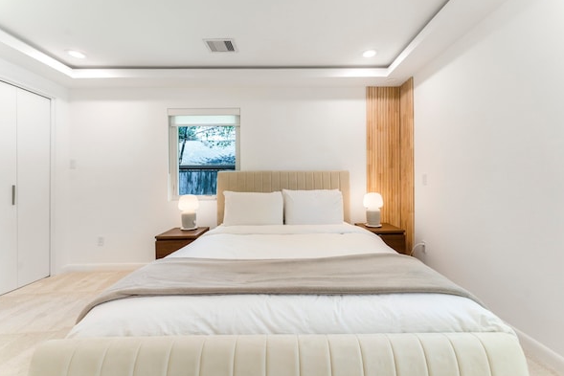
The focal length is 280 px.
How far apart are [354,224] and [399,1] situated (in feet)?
7.61

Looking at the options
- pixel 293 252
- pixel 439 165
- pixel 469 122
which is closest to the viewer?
pixel 293 252

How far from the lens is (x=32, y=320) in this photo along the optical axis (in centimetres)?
225

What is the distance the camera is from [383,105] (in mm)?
3503

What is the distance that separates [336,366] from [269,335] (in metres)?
0.28

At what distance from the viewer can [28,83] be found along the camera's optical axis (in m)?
3.00

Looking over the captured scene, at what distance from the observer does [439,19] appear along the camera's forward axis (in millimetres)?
2143

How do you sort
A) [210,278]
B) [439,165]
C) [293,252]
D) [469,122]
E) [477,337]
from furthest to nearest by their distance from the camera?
[439,165] → [469,122] → [293,252] → [210,278] → [477,337]

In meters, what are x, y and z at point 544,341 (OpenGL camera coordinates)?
(1.59, -0.93, -1.63)

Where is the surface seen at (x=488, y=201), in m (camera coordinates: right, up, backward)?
(1.58, -0.10, -2.07)

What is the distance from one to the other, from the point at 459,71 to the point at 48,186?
14.9 ft

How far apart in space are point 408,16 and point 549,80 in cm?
113

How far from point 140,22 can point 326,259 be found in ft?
7.85

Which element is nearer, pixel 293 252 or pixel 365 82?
pixel 293 252

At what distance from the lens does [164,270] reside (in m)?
1.51

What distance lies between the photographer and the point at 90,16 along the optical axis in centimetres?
224

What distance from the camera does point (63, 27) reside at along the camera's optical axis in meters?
2.40

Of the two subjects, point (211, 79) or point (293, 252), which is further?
point (211, 79)

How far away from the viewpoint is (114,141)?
353 cm

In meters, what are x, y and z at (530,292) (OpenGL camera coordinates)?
(1.59, -0.67, -1.73)

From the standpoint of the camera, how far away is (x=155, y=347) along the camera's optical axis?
1066 mm

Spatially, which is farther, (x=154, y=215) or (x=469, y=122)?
(x=154, y=215)

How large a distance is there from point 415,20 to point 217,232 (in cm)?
253
